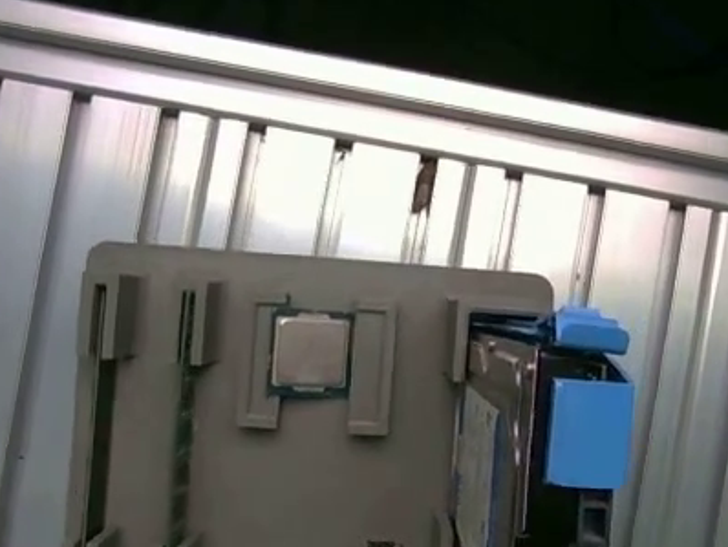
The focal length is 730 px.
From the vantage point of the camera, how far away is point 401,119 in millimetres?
337

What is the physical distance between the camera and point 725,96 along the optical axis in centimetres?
116.5

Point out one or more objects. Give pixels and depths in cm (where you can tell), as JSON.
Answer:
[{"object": "disk", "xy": [489, 456]}, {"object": "grey tray", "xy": [337, 524], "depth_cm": 32.2}, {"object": "chip", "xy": [310, 352], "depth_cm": 31.7}]

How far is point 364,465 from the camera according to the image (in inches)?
12.69

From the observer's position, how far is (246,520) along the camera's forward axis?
1.062 ft

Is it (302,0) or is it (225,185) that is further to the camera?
(302,0)

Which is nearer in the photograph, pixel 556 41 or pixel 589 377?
pixel 589 377

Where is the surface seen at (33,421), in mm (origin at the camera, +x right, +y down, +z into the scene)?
(-147, 67, 340)

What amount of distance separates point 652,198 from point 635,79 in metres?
0.943

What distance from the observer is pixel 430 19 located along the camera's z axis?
46.88 inches

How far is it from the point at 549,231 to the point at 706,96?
1.006m

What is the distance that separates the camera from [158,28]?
13.40 inches

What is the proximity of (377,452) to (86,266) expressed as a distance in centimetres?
15.3

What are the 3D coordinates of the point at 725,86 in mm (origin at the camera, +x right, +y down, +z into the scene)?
(610, -317, 1166)

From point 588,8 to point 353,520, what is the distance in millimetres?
1090

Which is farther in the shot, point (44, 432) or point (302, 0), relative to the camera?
point (302, 0)

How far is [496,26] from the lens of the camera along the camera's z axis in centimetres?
118.6

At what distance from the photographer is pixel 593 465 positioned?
0.169 m
